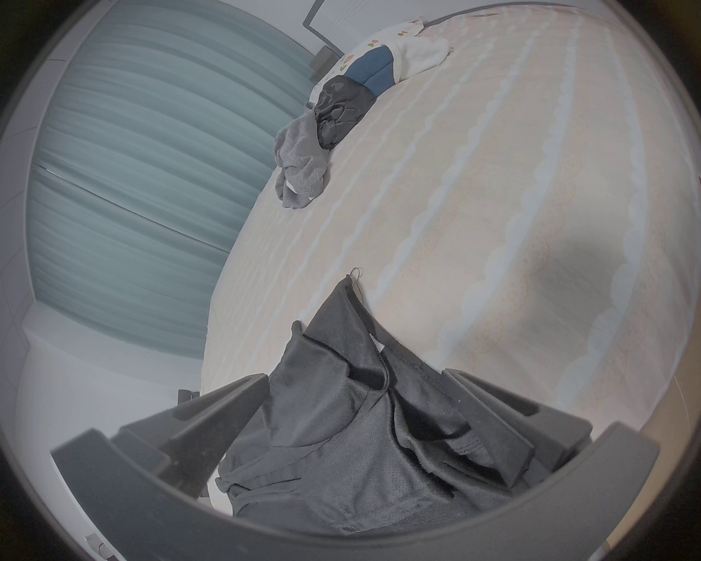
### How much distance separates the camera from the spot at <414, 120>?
21.2 cm.

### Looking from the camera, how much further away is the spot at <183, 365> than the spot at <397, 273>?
153.7 cm.

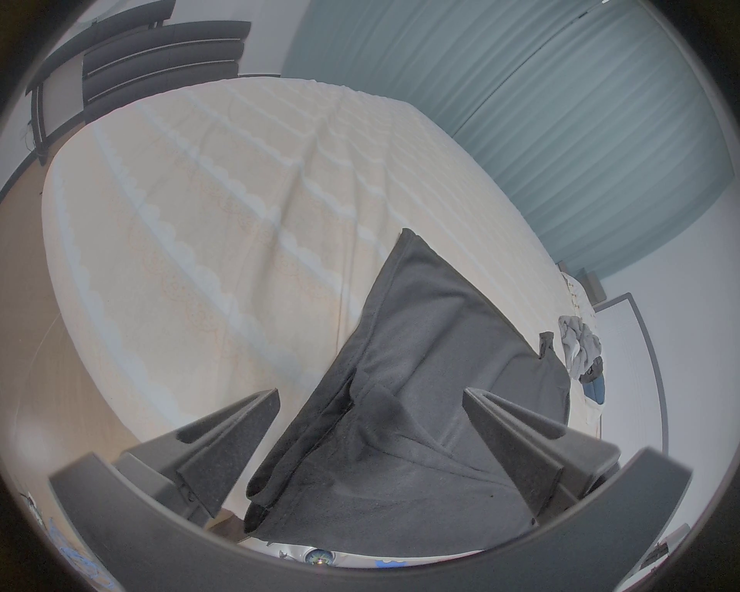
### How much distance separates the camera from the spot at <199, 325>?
10.6 cm.

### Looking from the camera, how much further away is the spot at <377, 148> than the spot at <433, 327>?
11.9 cm.

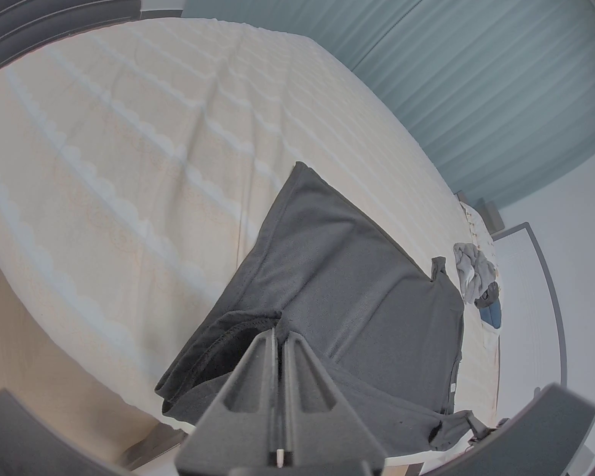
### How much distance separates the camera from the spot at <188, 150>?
17.4 cm.

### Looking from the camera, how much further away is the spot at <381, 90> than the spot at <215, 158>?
93.0 cm.

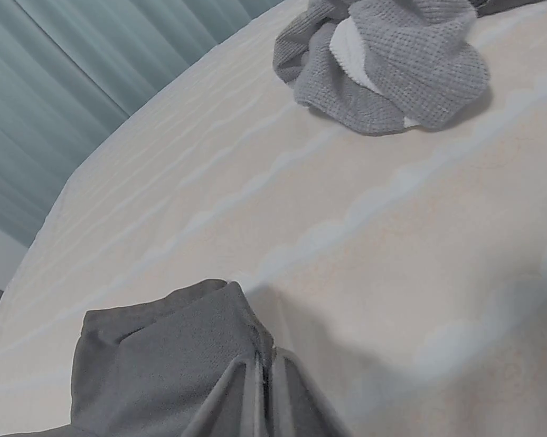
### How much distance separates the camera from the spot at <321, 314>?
11.9 cm.

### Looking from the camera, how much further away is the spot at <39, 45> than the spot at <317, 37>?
67.6 cm.

